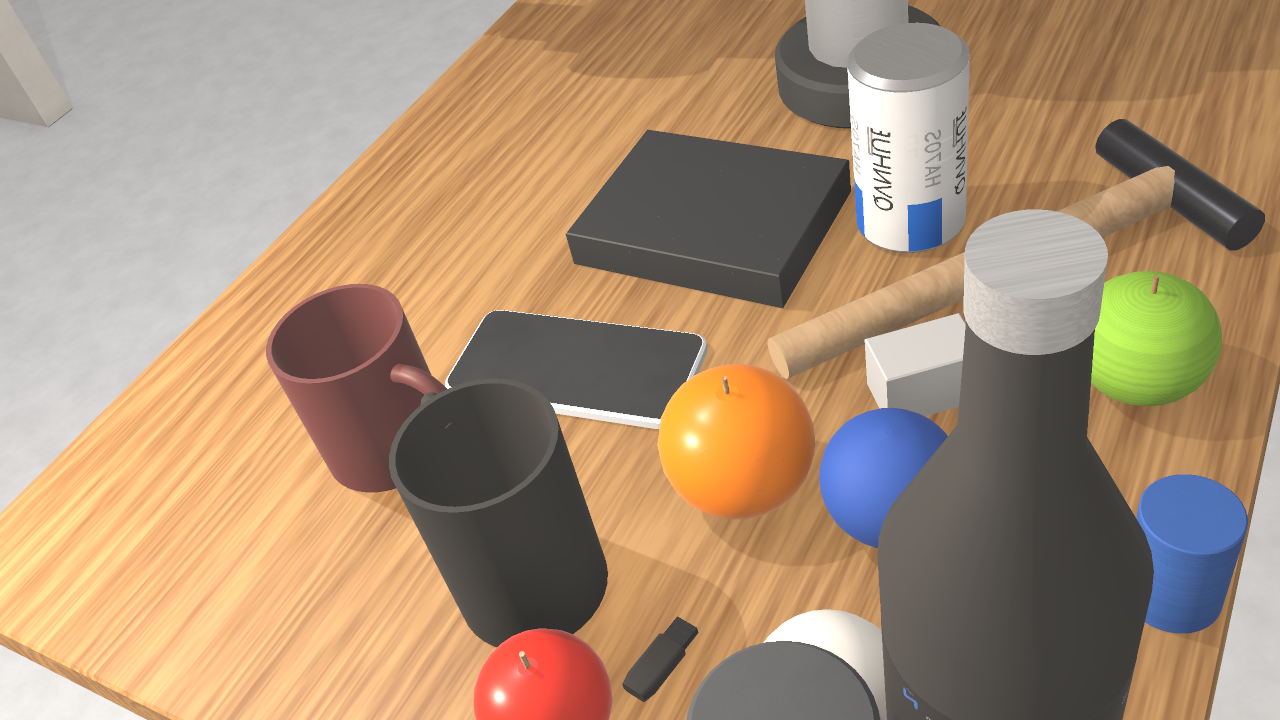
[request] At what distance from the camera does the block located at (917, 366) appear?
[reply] roughly 60 centimeters
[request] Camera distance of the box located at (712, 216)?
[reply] roughly 73 centimeters
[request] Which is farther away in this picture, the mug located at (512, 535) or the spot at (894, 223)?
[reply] the spot at (894, 223)
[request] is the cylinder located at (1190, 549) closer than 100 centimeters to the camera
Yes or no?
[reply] yes
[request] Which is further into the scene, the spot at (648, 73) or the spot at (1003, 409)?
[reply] the spot at (648, 73)
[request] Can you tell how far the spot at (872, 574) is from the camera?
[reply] roughly 56 centimeters
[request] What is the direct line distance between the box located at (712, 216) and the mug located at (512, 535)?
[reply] roughly 30 centimeters
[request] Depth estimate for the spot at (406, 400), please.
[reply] roughly 62 centimeters
